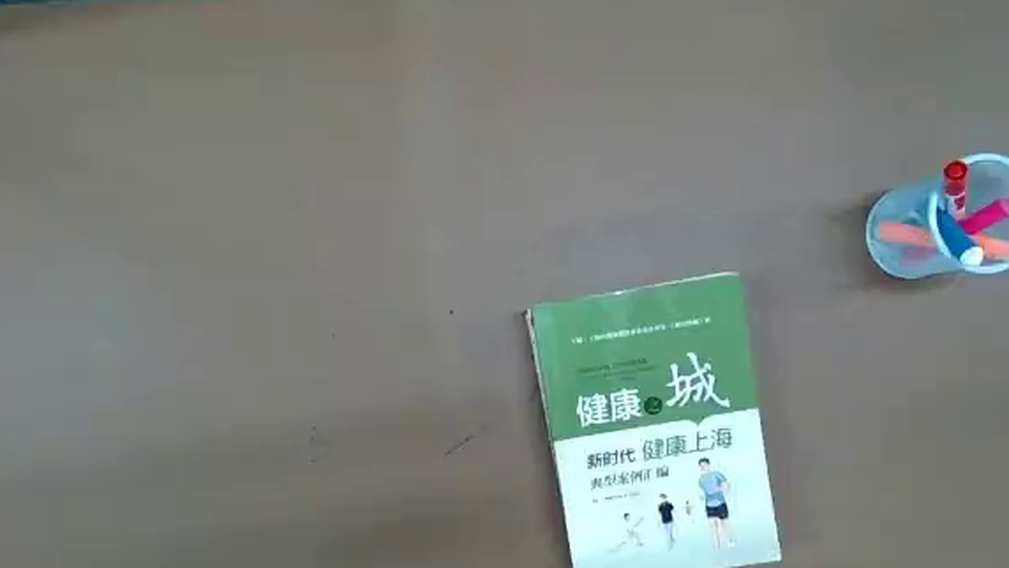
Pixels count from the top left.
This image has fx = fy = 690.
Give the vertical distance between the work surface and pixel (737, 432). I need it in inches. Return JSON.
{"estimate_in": 1.7}

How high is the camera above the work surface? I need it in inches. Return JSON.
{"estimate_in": 23.6}

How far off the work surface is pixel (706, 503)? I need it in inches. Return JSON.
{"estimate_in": 1.6}

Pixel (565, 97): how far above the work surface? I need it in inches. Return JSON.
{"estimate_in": 0.0}

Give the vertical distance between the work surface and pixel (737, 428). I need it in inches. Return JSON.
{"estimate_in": 1.7}

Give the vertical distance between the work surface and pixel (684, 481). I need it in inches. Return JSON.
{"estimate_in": 1.6}

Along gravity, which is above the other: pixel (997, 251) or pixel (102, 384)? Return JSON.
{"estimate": "pixel (997, 251)"}

